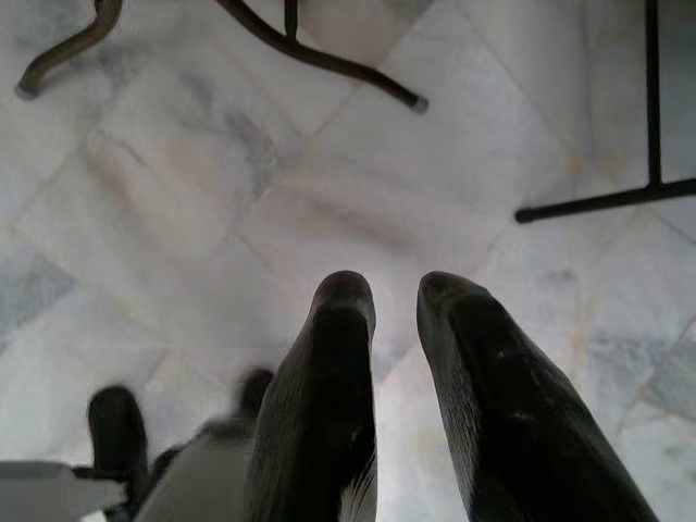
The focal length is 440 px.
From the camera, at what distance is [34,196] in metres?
0.660

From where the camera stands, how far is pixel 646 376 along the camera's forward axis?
67.3cm

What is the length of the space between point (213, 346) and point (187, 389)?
0.233 feet

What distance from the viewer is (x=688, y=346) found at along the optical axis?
2.237 ft

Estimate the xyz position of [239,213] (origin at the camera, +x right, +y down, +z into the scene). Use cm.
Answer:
(-16.5, -7.1, 66.7)

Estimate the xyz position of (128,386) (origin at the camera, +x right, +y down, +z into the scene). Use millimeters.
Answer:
(-317, 182, 632)

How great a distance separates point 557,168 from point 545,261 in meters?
0.156

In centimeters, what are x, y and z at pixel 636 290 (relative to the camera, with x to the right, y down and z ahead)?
(45.2, 4.7, 68.5)

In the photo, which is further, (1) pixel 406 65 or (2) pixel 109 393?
(1) pixel 406 65

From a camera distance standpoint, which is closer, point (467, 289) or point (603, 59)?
point (467, 289)

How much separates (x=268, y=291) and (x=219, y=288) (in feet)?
0.238

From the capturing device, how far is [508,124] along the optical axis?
0.709 meters

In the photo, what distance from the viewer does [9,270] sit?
2.115 ft

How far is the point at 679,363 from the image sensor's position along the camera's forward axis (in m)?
0.678

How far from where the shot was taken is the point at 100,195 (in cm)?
66.3

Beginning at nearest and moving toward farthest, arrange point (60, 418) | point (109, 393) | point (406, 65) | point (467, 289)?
point (467, 289)
point (109, 393)
point (60, 418)
point (406, 65)

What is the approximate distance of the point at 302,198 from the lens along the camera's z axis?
673 mm

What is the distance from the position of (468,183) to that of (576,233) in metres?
0.189

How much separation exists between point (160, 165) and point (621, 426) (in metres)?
0.807

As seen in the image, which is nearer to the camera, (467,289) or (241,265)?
(467,289)

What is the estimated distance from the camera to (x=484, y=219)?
68.2 centimetres

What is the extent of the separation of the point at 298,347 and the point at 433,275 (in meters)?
0.040

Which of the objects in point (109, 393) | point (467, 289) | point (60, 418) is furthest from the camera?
point (60, 418)
